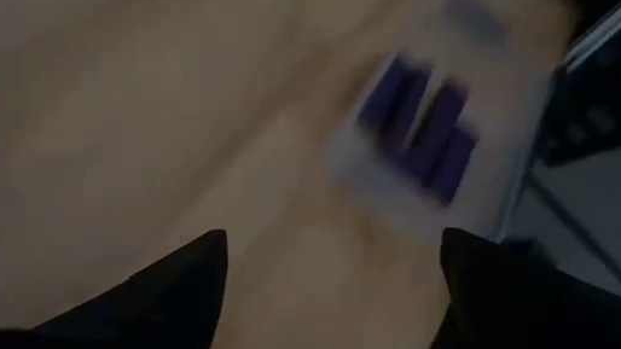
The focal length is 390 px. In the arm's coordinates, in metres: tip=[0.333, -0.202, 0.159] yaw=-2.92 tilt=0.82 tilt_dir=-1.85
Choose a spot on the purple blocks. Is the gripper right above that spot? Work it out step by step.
Purple blocks: pixel (428, 126)
Spot straight below the gripper: (199, 286)
Offset right in the image: about 0.180 m
Offset up in the image: about 0.138 m
Image right, in the arm's axes = (cos(yaw), sin(yaw)) = (cos(-2.92), sin(-2.92)) = (-0.976, -0.220)
Image up, in the arm's axes = (-sin(yaw), cos(yaw)) = (0.220, -0.976)
Move = offset right * image right + offset up * image up = 0.180 * (-0.976, -0.220) + 0.138 * (0.220, -0.976) = (-0.145, -0.174) m
Goal = tip + move = (0.333, -0.202) + (-0.145, -0.174) = (0.188, -0.376) m
Length of the move = sqrt((-0.145)^2 + (-0.174)^2) = 0.226 m
Lined up (within 0.02 m)? 0.226 >= 0.02, so no
